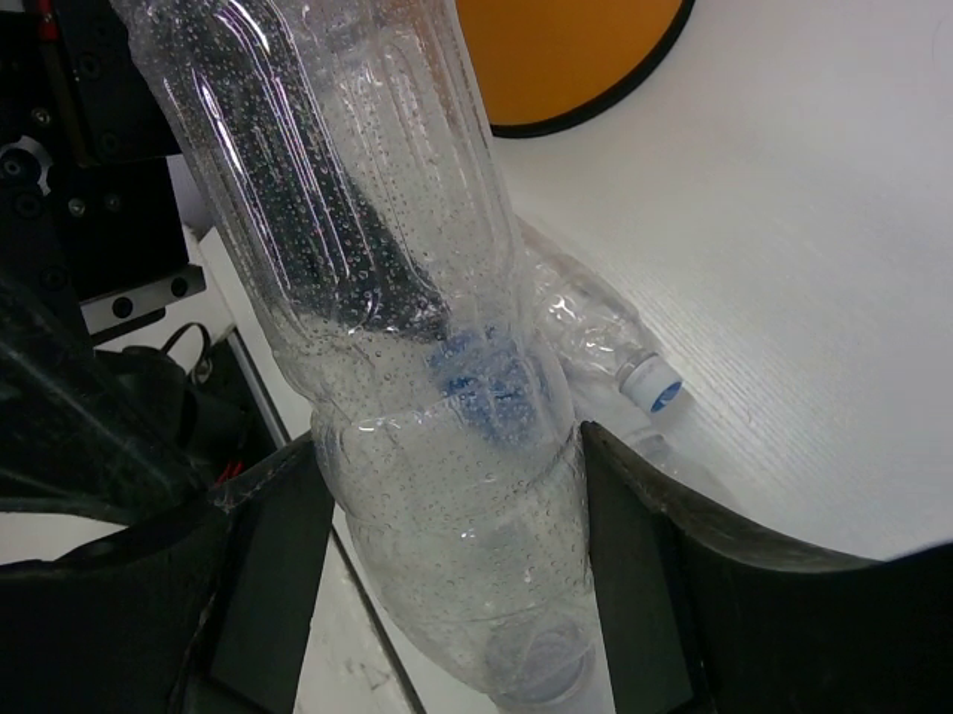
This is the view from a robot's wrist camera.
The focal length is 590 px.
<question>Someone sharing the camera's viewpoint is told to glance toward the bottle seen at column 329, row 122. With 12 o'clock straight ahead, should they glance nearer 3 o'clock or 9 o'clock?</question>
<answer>9 o'clock.</answer>
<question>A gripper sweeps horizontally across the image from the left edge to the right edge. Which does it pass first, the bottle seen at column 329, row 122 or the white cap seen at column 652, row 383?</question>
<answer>The bottle.</answer>
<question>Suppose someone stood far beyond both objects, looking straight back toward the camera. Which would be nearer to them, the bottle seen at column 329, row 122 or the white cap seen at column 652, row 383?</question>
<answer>The white cap.</answer>
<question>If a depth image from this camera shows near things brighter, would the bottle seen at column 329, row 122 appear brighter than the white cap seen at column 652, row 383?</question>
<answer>Yes.</answer>
